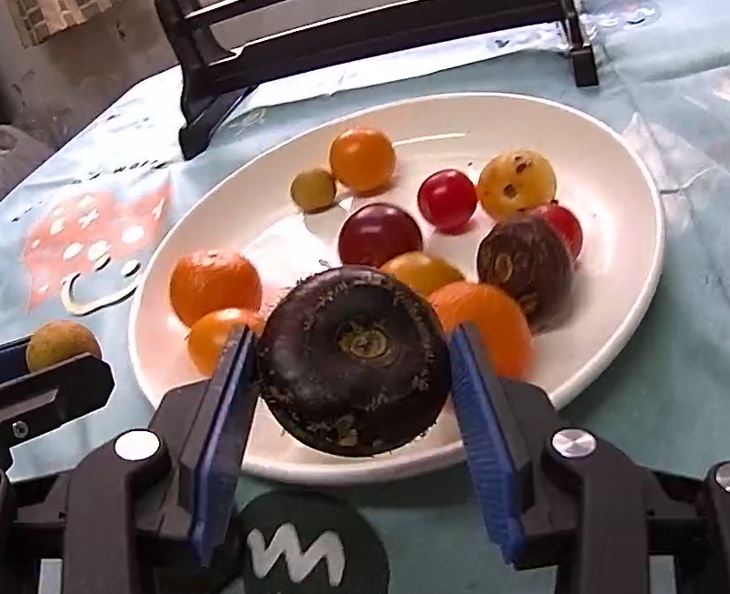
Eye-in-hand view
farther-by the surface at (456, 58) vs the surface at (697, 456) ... 0.287 meters.
